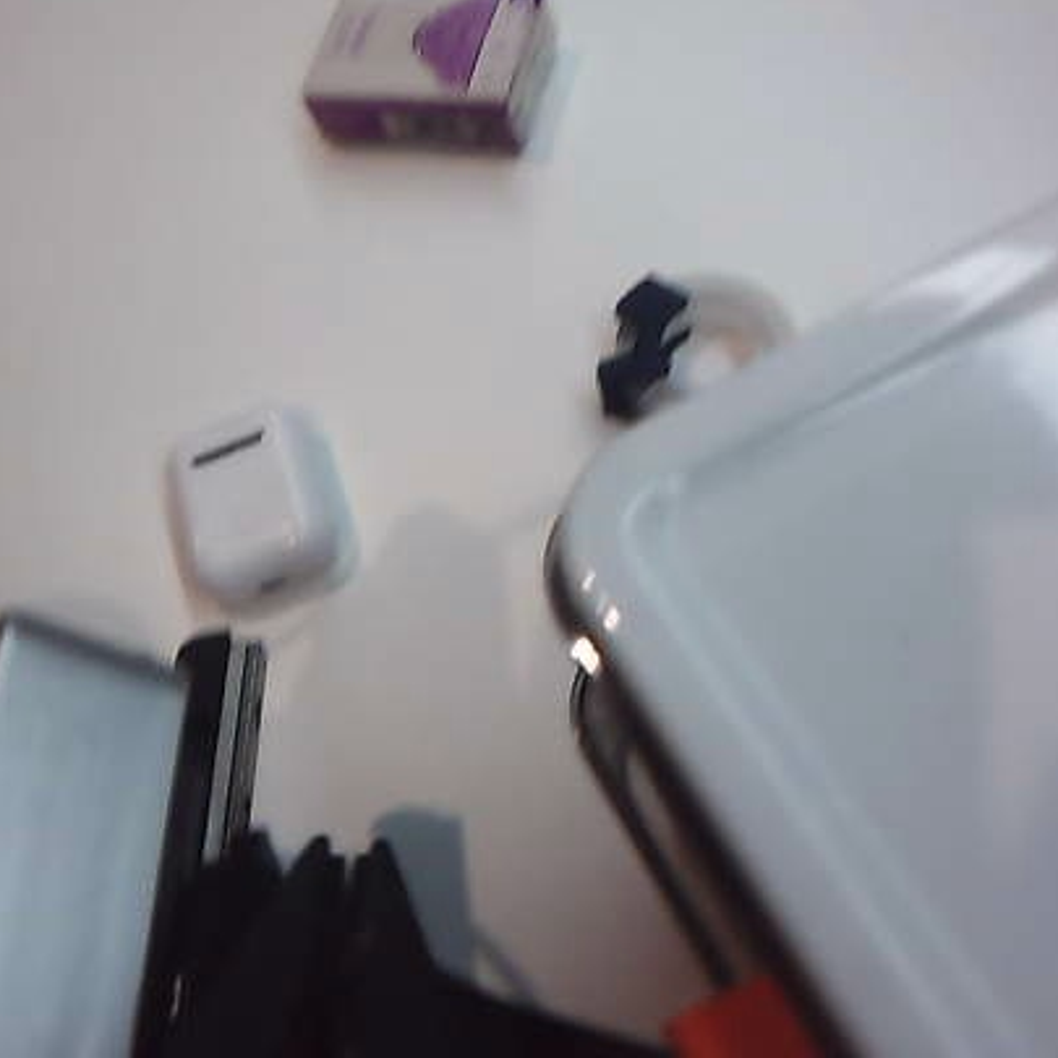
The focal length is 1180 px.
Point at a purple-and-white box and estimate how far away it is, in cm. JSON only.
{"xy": [416, 64], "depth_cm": 39.1}
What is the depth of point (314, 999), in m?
0.085
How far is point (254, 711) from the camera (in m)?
0.231
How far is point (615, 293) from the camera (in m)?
0.359
